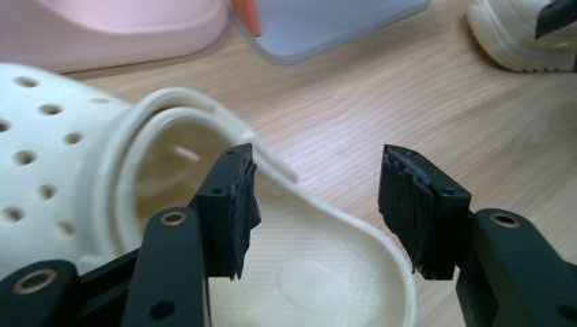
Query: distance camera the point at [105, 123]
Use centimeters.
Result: 14
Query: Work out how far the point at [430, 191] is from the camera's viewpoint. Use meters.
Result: 0.08
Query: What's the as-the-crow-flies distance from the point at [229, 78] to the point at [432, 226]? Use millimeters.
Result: 211
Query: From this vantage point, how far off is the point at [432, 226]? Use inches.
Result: 3
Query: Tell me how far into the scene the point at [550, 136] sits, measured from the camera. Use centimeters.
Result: 29
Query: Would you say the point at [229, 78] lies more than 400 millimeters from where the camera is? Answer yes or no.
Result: No.
